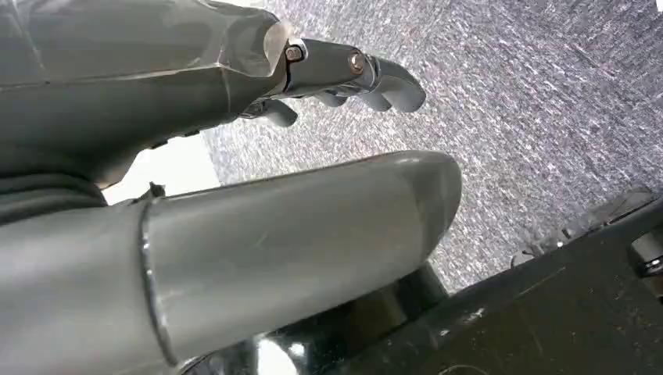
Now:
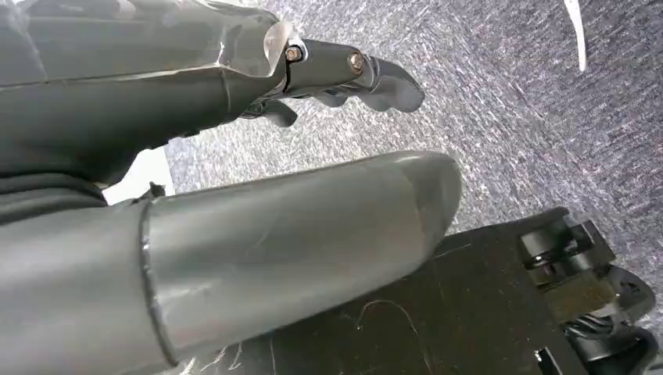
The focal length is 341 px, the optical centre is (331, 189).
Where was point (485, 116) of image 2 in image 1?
[542, 87]
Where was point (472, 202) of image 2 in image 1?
[540, 185]
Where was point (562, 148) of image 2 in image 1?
[647, 107]
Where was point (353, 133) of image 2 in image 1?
[395, 130]
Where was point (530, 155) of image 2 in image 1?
[605, 121]
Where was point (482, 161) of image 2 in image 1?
[545, 138]
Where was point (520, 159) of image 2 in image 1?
[592, 129]
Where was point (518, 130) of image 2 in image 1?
[585, 96]
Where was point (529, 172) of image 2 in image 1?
[607, 141]
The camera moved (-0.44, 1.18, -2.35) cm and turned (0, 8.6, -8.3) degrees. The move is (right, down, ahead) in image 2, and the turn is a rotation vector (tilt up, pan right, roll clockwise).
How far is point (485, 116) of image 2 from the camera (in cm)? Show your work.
In image 1: (542, 87)
Lens distortion: small
Without the rotation = (542, 87) rotated by (0, -8.6, 8.3) degrees = (488, 120)
Disparity in y = 120 − 116 = 4 px, too small to triangulate
Depth by eye ≈ 56.9 cm
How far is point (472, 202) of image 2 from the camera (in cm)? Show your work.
In image 1: (540, 185)
Lens distortion: small
Without the rotation = (540, 185) rotated by (0, -8.6, 8.3) degrees = (474, 210)
Disparity in y = 210 − 202 = 8 px, too small to triangulate
Depth by eye ≈ 58.0 cm
